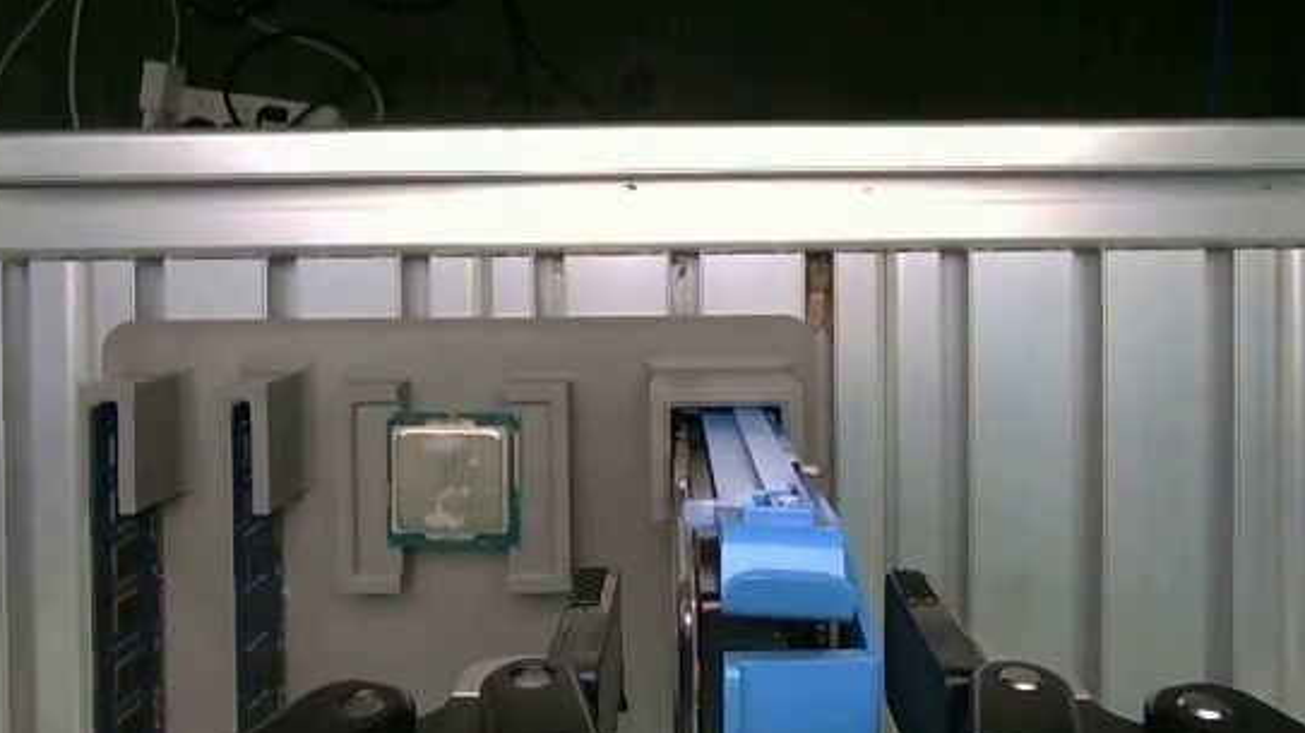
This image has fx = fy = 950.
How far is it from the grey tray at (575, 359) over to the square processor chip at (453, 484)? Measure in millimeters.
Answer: approximately 48 millimeters
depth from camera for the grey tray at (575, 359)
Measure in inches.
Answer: approximately 10.7 inches
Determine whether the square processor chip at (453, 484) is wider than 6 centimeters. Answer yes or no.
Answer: no
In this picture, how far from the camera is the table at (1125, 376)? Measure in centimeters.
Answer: approximately 28.2 centimeters
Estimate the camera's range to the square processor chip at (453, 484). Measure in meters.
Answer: approximately 0.260 meters
